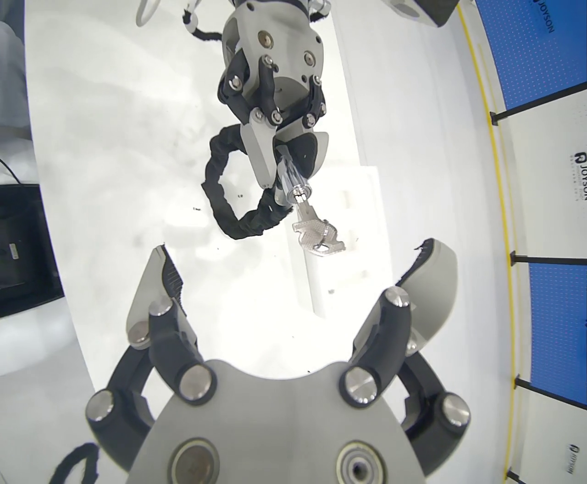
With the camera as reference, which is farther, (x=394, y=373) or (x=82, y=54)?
(x=82, y=54)

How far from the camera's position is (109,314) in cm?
32.8

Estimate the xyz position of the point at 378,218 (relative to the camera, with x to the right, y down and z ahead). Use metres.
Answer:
(0.212, -0.035, 0.510)

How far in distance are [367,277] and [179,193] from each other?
42.5 centimetres

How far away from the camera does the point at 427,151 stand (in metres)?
1.598

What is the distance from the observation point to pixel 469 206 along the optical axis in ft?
6.063

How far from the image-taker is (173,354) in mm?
68

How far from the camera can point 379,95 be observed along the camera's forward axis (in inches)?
54.86

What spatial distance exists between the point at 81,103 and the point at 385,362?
0.488 meters

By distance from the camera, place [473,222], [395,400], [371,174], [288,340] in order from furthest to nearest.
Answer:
[473,222] > [395,400] > [371,174] > [288,340]

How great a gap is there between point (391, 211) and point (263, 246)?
4.037 ft

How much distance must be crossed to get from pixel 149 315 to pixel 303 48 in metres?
0.204

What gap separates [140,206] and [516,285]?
340.4cm

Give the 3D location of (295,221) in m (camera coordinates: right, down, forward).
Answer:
(0.015, -0.026, 0.467)

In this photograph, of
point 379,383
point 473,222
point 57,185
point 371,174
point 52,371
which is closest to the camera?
point 379,383

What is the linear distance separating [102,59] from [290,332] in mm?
589

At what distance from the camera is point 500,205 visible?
6.961 feet

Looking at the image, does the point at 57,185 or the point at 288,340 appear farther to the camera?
the point at 288,340

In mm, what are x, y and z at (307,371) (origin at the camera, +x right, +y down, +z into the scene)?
(42, 300, 471)

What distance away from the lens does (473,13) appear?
6.898 ft

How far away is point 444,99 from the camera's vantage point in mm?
1734

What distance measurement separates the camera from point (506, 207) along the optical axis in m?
2.161

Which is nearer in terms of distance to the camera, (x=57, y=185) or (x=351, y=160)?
(x=57, y=185)
